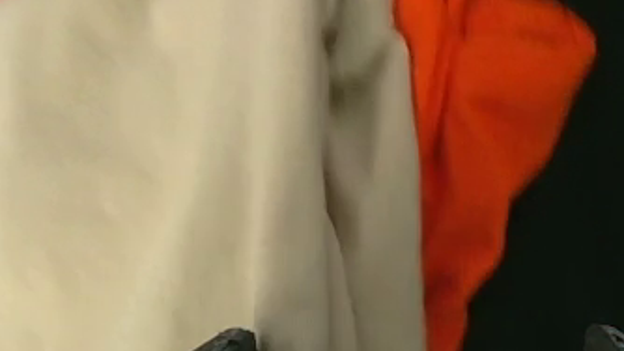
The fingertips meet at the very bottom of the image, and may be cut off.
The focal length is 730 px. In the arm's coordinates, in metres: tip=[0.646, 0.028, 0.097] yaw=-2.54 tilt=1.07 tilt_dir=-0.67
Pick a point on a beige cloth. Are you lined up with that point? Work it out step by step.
Beige cloth: at (152, 152)
Where the gripper would land if it went straight down: (494, 343)
Offset right in the picture: about -0.071 m
Offset up in the picture: about 0.048 m
Picture right, in the arm's axes = (cos(yaw), sin(yaw)) = (cos(-2.54), sin(-2.54)) = (-0.824, -0.566)
Picture up, in the arm's axes = (-sin(yaw), cos(yaw)) = (0.566, -0.824)
Move = offset right * picture right + offset up * picture up = -0.071 * (-0.824, -0.566) + 0.048 * (0.566, -0.824) = (0.086, 0.001) m
Target = tip + move = (0.646, 0.028) + (0.086, 0.001) = (0.732, 0.029) m
Length of the move = sqrt(0.086^2 + 0.001^2) = 0.086 m
Lined up (within 0.02 m)? 0.086 >= 0.02, so no
